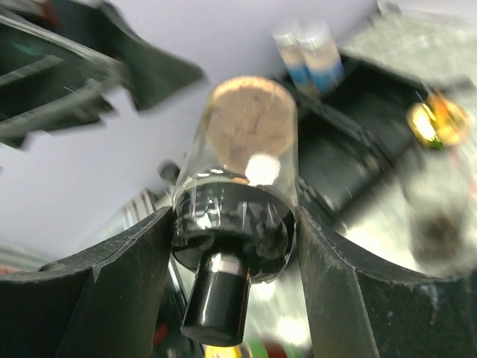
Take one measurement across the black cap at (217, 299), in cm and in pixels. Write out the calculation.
Real span ≈ 2.1 cm
Opposite edges: (191, 293), (246, 306)
Span in pixels = √((246 − 191)² + (306 − 293)²) = 57 px
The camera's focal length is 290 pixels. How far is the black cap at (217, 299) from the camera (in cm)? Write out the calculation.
Depth = focal length × real span ÷ span in pixels = 290 × 2.1 ÷ 57 = 10.7 cm
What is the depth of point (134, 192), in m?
0.725
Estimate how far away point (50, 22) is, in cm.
21.4
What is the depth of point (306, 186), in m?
0.437
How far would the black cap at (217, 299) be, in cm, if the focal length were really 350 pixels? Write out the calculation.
Depth = focal length × real span ÷ span in pixels = 350 × 2.1 ÷ 57 = 12.9 cm
